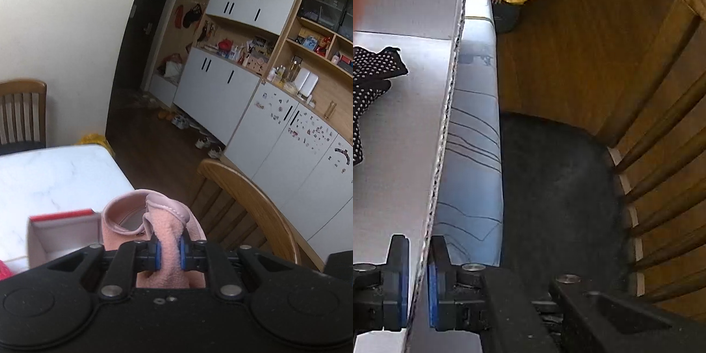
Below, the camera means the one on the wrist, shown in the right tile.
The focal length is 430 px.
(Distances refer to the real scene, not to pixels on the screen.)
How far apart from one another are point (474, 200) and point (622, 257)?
412 mm

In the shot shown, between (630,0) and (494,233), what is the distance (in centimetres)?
155.5

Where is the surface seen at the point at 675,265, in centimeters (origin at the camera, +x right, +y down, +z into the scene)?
(38.1, 22.5, 104.4)

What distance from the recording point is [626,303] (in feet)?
0.294

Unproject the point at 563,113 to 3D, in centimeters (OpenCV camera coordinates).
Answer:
(10.0, -17.8, 123.4)

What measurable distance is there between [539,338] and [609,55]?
1.405 m

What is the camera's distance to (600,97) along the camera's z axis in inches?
50.99

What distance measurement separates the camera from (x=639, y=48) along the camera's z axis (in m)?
1.441

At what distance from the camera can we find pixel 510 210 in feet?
1.979

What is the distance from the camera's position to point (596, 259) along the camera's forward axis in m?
0.596

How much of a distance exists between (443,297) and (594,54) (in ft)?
4.476

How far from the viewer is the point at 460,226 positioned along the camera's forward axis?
23.4 cm

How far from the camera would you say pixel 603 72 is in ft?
4.410

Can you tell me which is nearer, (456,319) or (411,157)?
(456,319)

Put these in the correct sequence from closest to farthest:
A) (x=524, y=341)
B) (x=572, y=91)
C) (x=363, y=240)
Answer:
(x=524, y=341)
(x=363, y=240)
(x=572, y=91)

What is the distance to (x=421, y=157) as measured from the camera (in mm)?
241

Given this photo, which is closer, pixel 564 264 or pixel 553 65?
pixel 564 264

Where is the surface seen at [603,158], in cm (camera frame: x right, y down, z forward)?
(11.8, -2.6, 67.6)

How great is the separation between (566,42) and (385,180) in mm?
1232

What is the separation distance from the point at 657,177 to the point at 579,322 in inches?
20.39

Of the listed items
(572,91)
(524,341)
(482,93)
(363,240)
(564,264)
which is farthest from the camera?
(572,91)

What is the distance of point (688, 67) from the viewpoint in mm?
1463

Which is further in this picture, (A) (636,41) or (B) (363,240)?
(A) (636,41)
